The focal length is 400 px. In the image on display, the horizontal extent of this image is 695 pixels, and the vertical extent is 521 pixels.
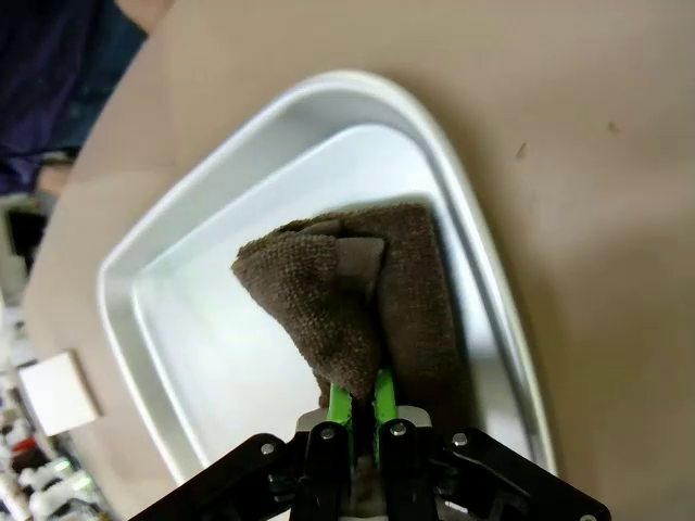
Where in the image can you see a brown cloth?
(326, 293)

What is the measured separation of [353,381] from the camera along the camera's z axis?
0.122 metres

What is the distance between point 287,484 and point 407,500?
3.5cm

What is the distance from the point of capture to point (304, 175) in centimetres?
16.6

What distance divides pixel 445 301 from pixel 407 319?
1.4cm

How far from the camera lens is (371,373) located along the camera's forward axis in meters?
0.124

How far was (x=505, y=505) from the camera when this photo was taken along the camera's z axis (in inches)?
3.11

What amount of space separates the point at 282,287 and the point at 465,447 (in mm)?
71

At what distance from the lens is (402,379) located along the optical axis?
129 mm

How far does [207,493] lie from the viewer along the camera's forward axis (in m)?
0.081

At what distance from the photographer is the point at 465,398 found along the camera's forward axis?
13.5cm

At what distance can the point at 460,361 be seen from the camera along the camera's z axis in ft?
0.440

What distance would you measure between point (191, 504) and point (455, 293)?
0.102 m

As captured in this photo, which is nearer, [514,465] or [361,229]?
[514,465]

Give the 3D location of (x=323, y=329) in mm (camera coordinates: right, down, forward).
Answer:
(-6, 18, 122)

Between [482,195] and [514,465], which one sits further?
[482,195]

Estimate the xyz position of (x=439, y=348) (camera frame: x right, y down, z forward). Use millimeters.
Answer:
(33, 25, 128)
